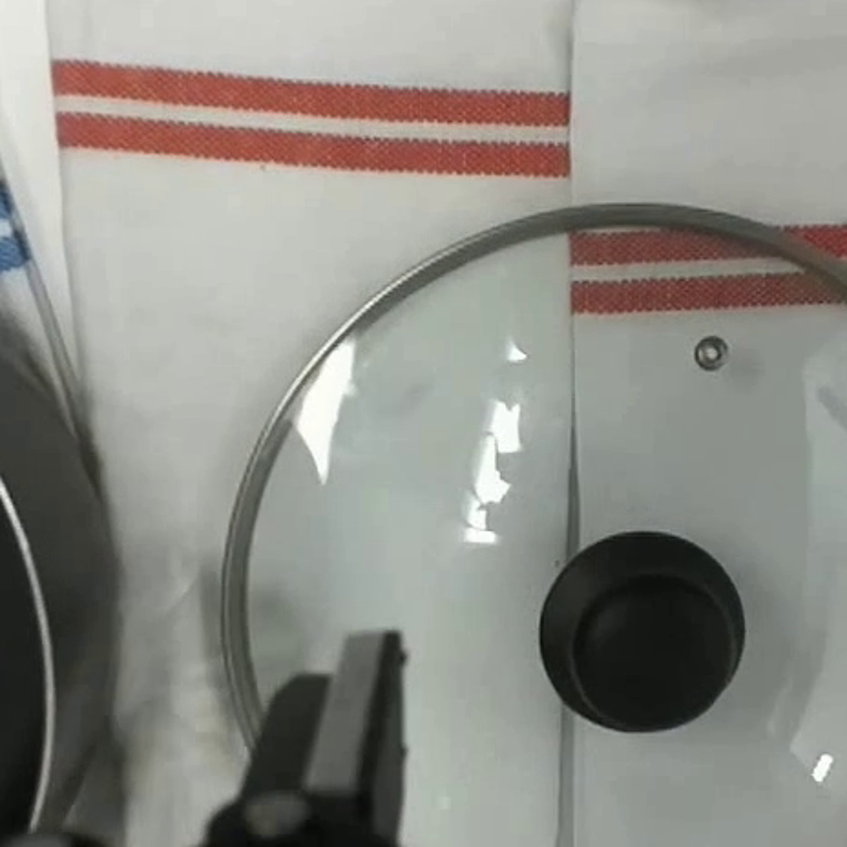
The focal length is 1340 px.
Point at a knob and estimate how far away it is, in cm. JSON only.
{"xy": [643, 632], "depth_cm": 37.8}
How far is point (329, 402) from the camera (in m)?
0.406
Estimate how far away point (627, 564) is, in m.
0.380
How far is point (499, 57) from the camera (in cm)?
39.1
